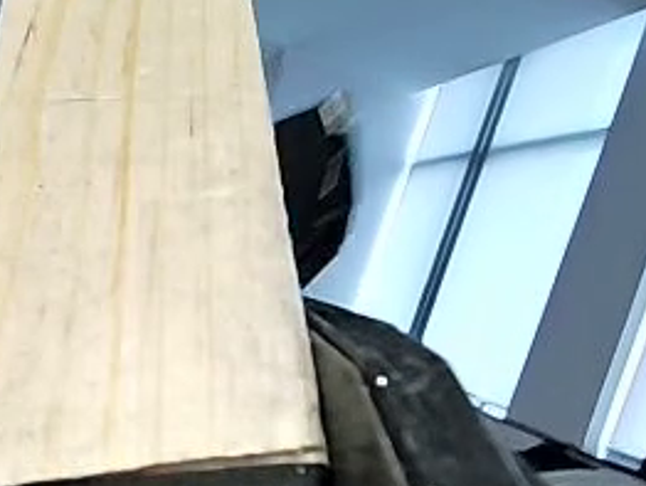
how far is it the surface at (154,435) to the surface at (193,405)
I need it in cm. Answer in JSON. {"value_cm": 0.5}
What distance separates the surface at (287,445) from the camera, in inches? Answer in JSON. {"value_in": 2.9}
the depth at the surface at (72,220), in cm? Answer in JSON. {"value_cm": 8.6}
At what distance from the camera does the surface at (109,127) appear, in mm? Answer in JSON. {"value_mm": 96}
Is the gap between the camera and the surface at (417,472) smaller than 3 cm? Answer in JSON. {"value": false}
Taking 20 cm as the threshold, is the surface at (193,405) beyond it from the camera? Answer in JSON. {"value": false}
